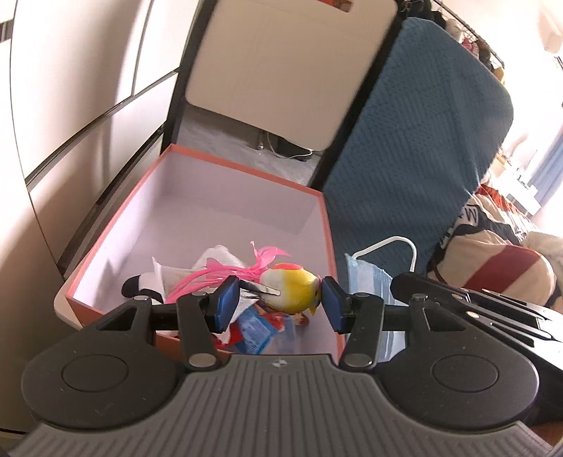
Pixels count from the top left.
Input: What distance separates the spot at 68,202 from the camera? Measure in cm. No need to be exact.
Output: 39 centimeters.
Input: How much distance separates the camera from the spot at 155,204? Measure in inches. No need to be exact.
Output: 18 inches.
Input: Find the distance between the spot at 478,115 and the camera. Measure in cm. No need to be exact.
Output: 40 centimeters.
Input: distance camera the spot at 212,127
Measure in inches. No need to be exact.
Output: 65 inches.
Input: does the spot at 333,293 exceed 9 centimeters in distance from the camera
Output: Yes.
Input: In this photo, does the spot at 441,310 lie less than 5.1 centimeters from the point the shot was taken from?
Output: No.
